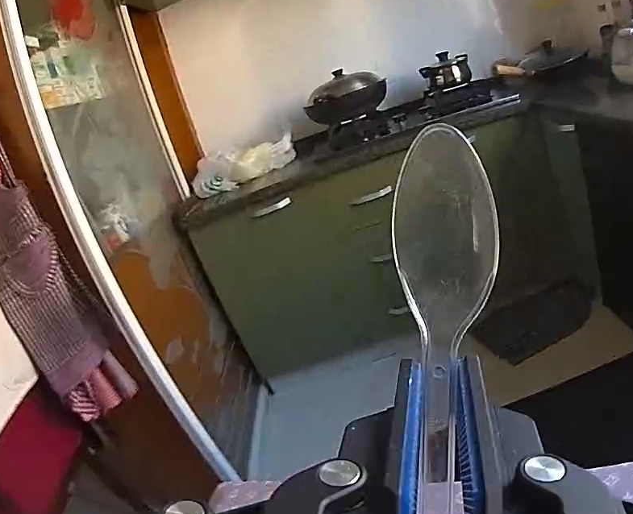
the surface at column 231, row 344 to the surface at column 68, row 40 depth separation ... 0.58 metres
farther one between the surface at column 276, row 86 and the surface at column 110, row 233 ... the surface at column 276, row 86
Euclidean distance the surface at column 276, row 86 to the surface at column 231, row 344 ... 1.06 metres
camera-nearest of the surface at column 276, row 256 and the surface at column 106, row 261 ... the surface at column 106, row 261
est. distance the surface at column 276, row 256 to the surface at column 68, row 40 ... 1.01 metres
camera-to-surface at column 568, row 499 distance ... 0.06 metres
